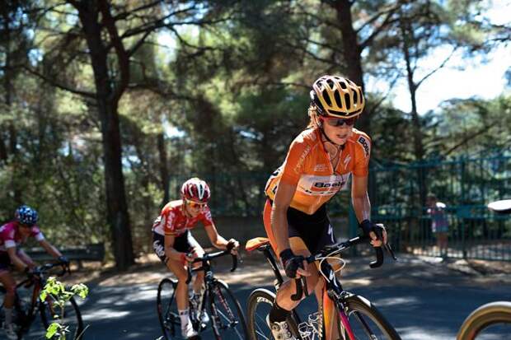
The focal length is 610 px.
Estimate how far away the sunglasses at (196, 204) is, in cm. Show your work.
Opposite edges: (185, 203), (207, 206)
Real size ≈ 22.1 cm
Size in pixels = √((207 − 185)² + (206 − 203)²) = 22 px
Depth = focal length × real size ÷ size in pixels = 610 × 22.1 ÷ 22 = 612.8 cm
